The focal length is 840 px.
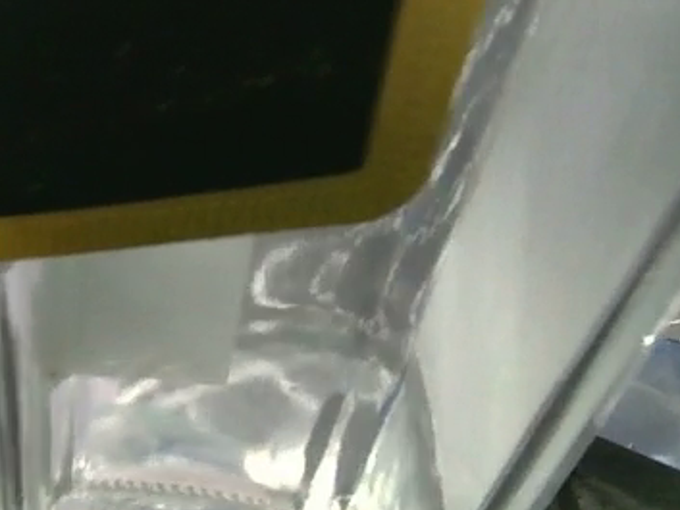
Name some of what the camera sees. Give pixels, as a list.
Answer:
- wine bottle (185, 376)

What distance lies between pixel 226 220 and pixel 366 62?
1.4cm

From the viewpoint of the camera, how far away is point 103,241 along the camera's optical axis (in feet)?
0.186

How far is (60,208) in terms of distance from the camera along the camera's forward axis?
0.178 feet

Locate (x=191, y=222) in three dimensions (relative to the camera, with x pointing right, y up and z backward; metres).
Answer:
(-0.010, 0.002, -0.056)

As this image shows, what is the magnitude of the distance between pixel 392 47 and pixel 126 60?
1.6 cm

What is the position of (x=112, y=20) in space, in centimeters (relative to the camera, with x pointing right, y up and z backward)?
(-1.3, 1.4, -4.7)

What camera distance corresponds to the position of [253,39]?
0.159ft

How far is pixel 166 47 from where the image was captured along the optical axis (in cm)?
4.8

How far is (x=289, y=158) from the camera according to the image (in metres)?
0.054

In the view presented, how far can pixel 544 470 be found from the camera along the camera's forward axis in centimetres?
10.3

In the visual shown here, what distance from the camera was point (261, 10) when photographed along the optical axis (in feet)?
0.156

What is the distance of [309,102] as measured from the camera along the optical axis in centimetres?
5.2
